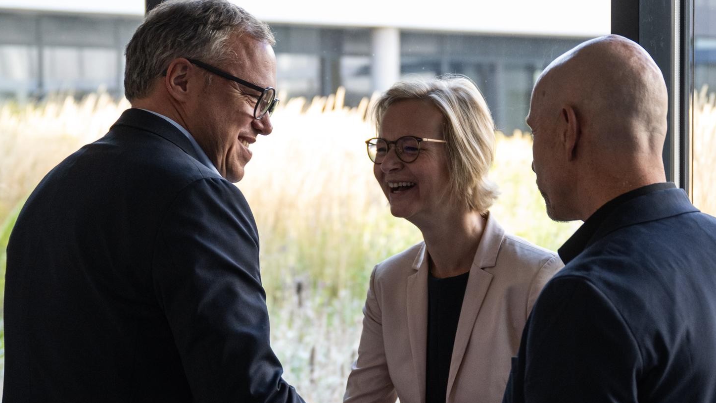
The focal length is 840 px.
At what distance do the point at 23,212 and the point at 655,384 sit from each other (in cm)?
129

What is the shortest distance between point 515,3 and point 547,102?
4.98 ft

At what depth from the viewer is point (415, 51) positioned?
3057 millimetres

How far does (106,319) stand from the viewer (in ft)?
5.21

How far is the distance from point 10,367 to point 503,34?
5.95 ft

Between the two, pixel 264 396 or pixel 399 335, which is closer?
pixel 264 396

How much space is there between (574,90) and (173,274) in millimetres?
775

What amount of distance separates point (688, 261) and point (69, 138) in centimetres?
316

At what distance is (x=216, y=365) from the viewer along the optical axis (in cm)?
153

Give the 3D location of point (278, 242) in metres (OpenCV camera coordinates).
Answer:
(-0.32, 0.16, 3.40)

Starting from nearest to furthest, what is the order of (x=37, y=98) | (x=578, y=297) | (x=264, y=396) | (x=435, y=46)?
1. (x=578, y=297)
2. (x=264, y=396)
3. (x=435, y=46)
4. (x=37, y=98)

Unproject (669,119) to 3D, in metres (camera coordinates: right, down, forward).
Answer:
(0.80, -0.21, 2.14)

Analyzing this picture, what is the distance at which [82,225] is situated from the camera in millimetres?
1617

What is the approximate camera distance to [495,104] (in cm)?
268

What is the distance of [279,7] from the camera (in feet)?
10.9

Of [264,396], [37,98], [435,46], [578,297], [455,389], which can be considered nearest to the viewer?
[578,297]

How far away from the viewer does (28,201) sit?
5.84 ft

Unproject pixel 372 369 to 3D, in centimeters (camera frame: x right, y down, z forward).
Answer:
(4, 46, 229)

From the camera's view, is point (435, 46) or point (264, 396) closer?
point (264, 396)

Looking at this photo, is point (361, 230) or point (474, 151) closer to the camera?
point (474, 151)

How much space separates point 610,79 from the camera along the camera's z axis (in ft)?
4.31

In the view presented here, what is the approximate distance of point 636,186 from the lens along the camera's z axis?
127 centimetres

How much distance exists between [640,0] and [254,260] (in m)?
1.21
